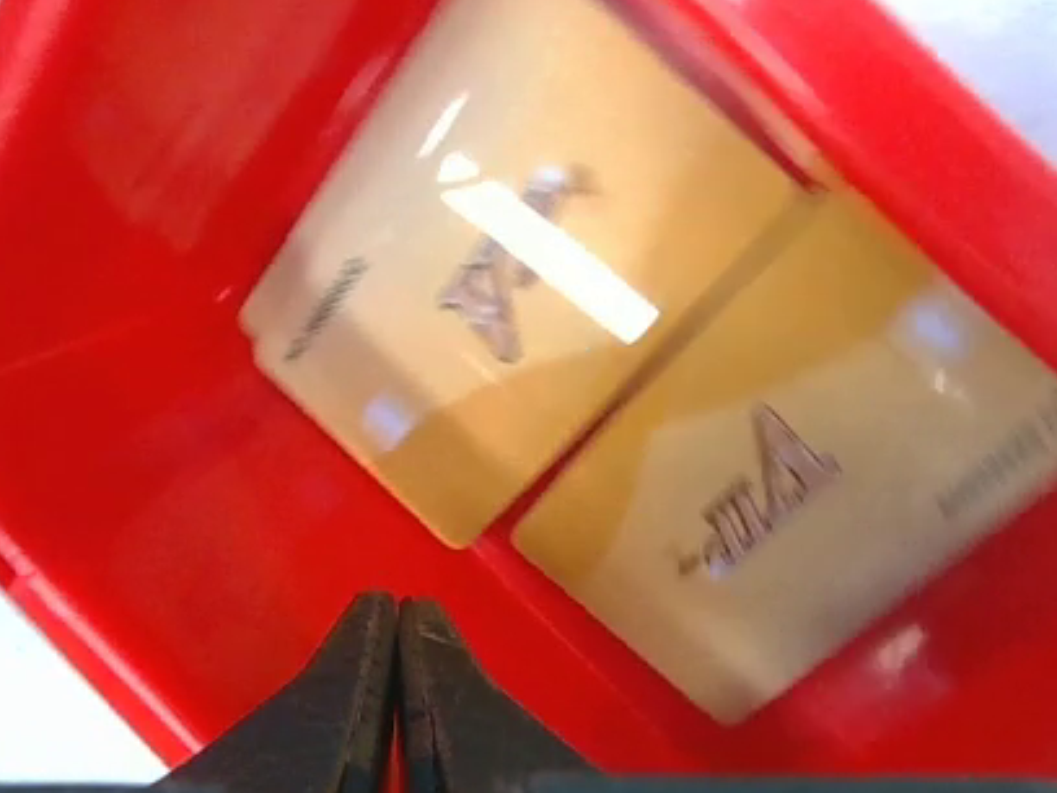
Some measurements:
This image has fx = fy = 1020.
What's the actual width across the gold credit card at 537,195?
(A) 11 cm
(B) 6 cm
(B)
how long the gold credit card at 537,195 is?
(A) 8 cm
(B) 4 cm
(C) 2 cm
(A)
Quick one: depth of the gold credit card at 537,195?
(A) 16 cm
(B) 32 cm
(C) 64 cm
(A)
